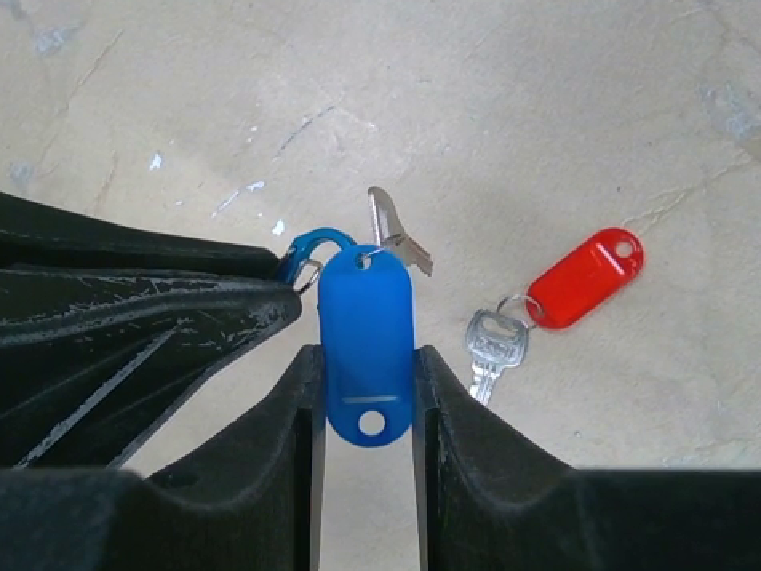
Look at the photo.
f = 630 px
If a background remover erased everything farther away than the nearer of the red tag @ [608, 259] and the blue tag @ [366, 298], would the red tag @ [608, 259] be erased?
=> Yes
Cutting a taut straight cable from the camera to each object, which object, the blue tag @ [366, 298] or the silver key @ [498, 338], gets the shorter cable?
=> The blue tag
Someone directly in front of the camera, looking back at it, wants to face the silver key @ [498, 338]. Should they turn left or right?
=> Left
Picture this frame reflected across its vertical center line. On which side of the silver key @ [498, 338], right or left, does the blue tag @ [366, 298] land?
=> Right
